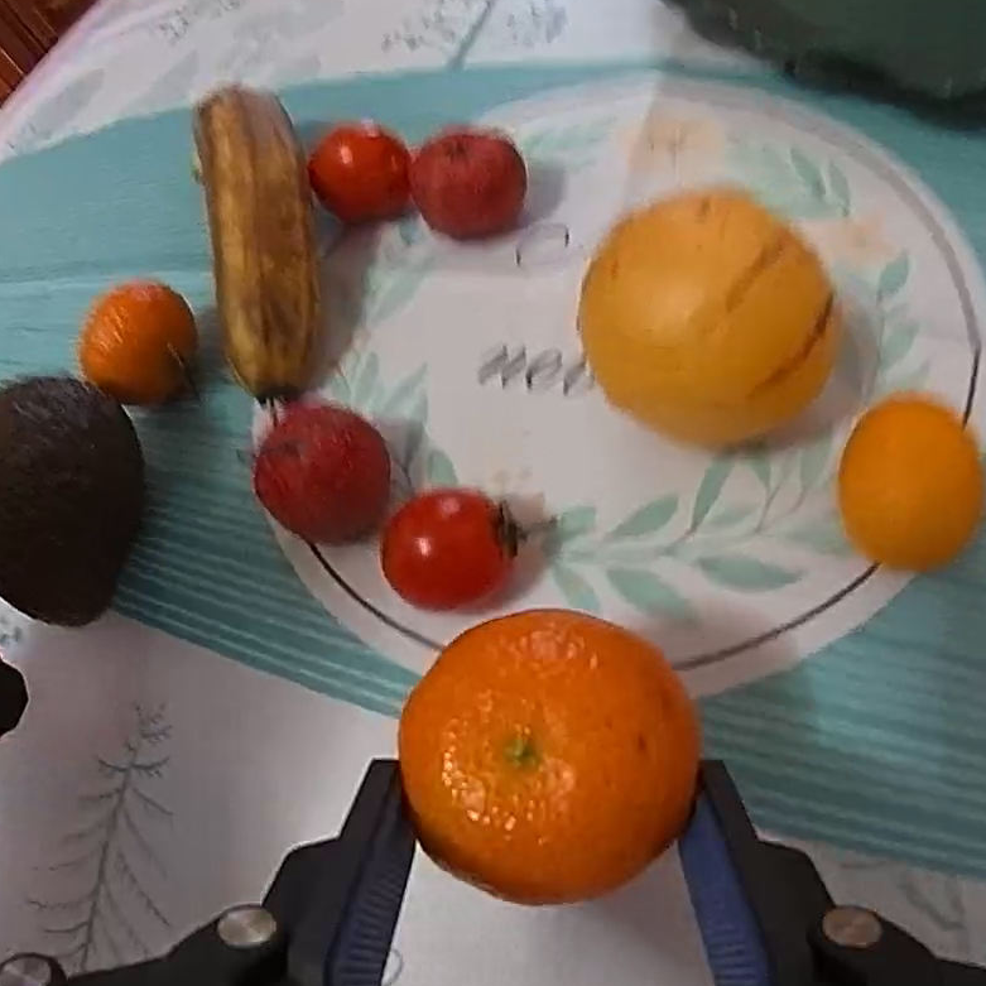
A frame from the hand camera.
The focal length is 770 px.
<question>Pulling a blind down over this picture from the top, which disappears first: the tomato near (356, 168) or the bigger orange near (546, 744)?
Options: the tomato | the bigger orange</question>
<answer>the tomato</answer>
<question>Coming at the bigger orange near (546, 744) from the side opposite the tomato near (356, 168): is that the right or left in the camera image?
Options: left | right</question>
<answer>right</answer>
